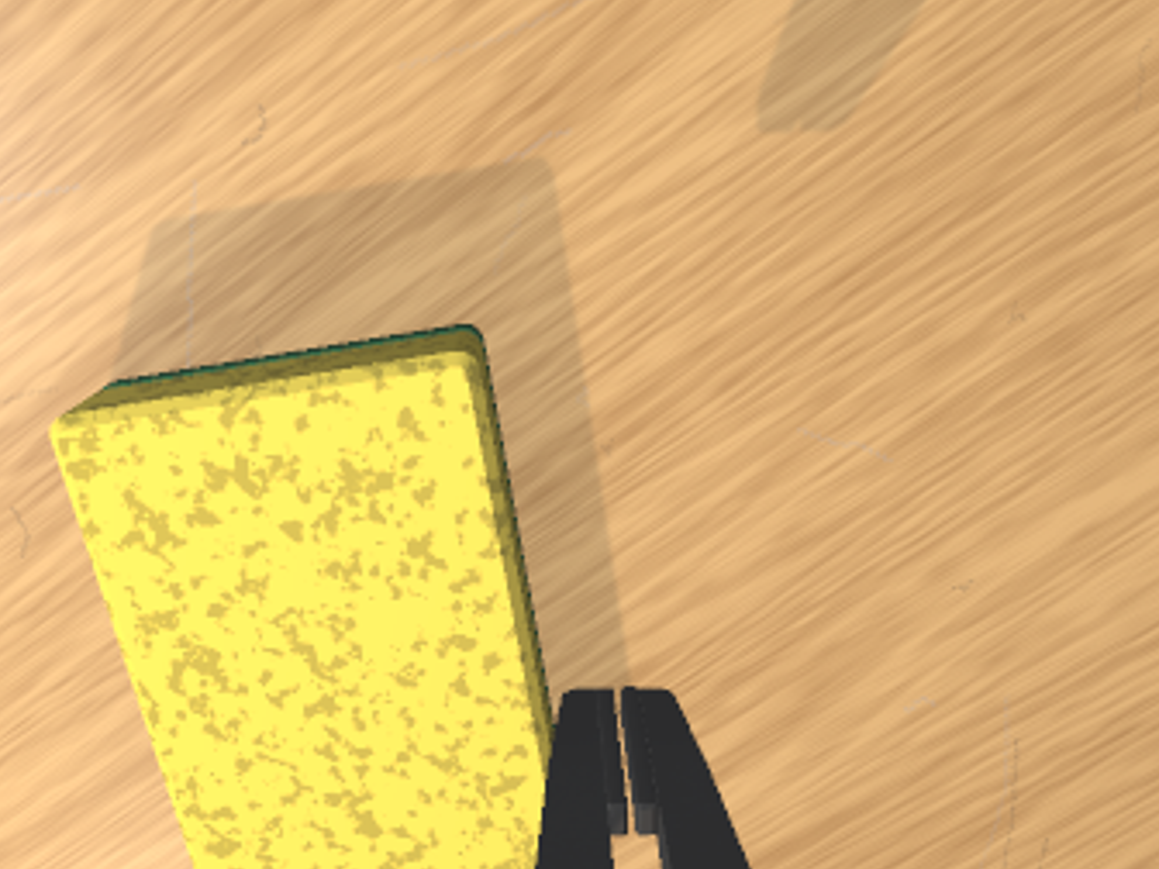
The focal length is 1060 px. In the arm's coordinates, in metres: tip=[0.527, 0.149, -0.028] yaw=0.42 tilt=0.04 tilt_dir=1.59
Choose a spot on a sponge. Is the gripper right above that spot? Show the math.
Sponge: at (325, 625)
Going straight down, the gripper lands at: (586, 526)
Gap right in the picture ≈ -0.045 m
Gap up in the picture ≈ -0.007 m
Picture right, in the arm's axes = (cos(yaw), sin(yaw)) = (cos(0.42), sin(0.42)) = (0.913, 0.408)
Picture up, in the arm's axes = (-sin(yaw), cos(yaw)) = (-0.408, 0.913)
Move = gap right × picture right + gap up × picture up = -0.045 × (0.913, 0.408) + (-0.007) × (-0.408, 0.913) = (-0.038, -0.025) m
Goal = tip + move = (0.527, 0.149) + (-0.038, -0.025) = (0.489, 0.124) m
Length of the move = √((-0.038)² + (-0.025)²) = 0.045 m
Lined up (within 0.02 m)? 0.045 ≥ 0.02, so no
